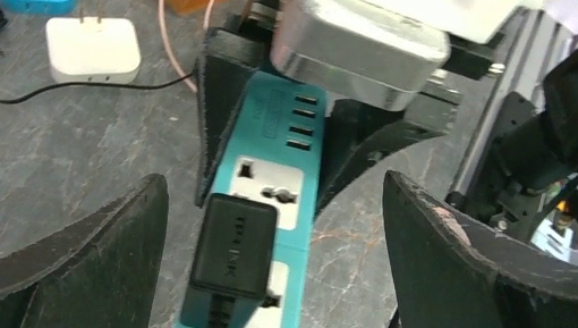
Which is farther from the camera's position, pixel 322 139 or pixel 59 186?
pixel 59 186

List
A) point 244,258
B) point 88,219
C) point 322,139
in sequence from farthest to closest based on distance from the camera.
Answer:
point 322,139, point 244,258, point 88,219

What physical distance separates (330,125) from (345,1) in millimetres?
148

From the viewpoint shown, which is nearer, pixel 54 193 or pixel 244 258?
pixel 244 258

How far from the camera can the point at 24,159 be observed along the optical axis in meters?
0.321

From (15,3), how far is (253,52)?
0.279 m

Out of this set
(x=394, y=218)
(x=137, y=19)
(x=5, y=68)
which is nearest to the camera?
(x=394, y=218)

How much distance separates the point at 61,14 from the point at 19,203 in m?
0.159

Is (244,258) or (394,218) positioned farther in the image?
(244,258)

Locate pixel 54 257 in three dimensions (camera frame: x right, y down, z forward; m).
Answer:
(-0.041, 0.016, 0.086)

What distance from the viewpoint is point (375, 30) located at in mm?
117

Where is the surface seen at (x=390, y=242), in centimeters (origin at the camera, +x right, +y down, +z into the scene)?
(2.8, 2.1, 13.9)

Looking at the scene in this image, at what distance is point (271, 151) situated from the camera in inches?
9.65

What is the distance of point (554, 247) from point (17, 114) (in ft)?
1.569

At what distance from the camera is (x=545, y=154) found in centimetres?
43.7

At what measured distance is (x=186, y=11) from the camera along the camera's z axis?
0.423 meters

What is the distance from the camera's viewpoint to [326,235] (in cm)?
38.8

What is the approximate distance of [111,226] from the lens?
10.2 centimetres

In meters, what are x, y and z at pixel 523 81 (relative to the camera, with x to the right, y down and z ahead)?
(0.280, -0.100, 0.584)

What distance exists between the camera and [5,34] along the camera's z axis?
0.352 meters

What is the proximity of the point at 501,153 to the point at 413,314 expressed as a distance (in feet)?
1.331

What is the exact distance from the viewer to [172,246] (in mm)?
337

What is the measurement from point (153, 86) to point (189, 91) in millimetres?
29
